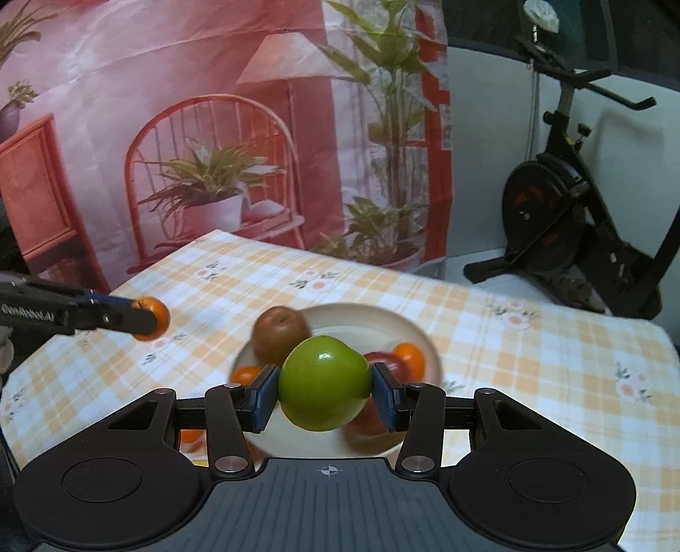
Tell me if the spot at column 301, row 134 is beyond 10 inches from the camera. Yes.
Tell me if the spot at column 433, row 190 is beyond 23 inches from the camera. Yes.
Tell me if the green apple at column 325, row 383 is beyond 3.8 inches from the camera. Yes.
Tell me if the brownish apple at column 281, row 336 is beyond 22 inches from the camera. No.
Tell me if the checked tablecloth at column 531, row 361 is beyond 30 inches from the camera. No.
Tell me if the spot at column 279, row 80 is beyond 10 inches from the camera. Yes.
